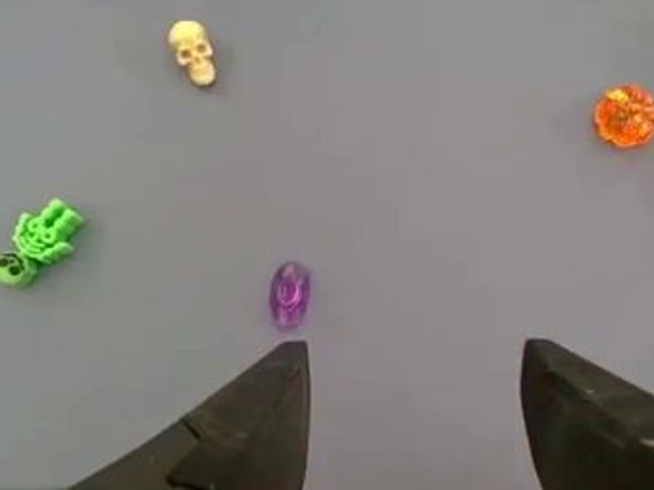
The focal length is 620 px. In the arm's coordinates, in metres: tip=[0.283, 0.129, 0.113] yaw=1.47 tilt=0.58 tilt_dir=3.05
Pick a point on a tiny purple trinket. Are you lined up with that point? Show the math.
Tiny purple trinket: at (289, 287)
Spot straight below the gripper: (391, 397)
Gap right in the picture ≈ -0.037 m
Gap up in the picture ≈ 0.039 m
Picture right, in the arm's axes = (cos(yaw), sin(yaw)) = (cos(1.47), sin(1.47)) = (0.101, 0.995)
Picture up, in the arm's axes = (-sin(yaw), cos(yaw)) = (-0.995, 0.101)
Move = gap right × picture right + gap up × picture up = -0.037 × (0.101, 0.995) + 0.039 × (-0.995, 0.101) = (-0.043, -0.033) m
Goal = tip + move = (0.283, 0.129) + (-0.043, -0.033) = (0.240, 0.096) m
Length of the move = √((-0.043)² + (-0.033)²) = 0.054 m
Lined up (within 0.02 m)? 0.054 ≥ 0.02, so no
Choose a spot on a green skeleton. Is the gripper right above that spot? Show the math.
Green skeleton: at (45, 229)
Spot straight below the gripper: (391, 397)
Gap right in the picture ≈ -0.125 m
Gap up in the picture ≈ 0.059 m
Picture right, in the arm's axes = (cos(yaw), sin(yaw)) = (cos(1.47), sin(1.47)) = (0.101, 0.995)
Picture up, in the arm's axes = (-sin(yaw), cos(yaw)) = (-0.995, 0.101)
Move = gap right × picture right + gap up × picture up = -0.125 × (0.101, 0.995) + 0.059 × (-0.995, 0.101) = (-0.071, -0.118) m
Goal = tip + move = (0.283, 0.129) + (-0.071, -0.118) = (0.212, 0.011) m
Length of the move = √((-0.071)² + (-0.118)²) = 0.138 m
Lined up (within 0.02 m)? 0.138 ≥ 0.02, so no
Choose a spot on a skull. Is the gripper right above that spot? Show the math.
Skull: at (187, 35)
Spot straight below the gripper: (391, 397)
Gap right in the picture ≈ -0.077 m
Gap up in the picture ≈ 0.136 m
Picture right, in the arm's axes = (cos(yaw), sin(yaw)) = (cos(1.47), sin(1.47)) = (0.101, 0.995)
Picture up, in the arm's axes = (-sin(yaw), cos(yaw)) = (-0.995, 0.101)
Move = gap right × picture right + gap up × picture up = -0.077 × (0.101, 0.995) + 0.136 × (-0.995, 0.101) = (-0.143, -0.063) m
Goal = tip + move = (0.283, 0.129) + (-0.143, -0.063) = (0.140, 0.066) m
Length of the move = √((-0.143)² + (-0.063)²) = 0.156 m
Lined up (within 0.02 m)? 0.156 ≥ 0.02, so no
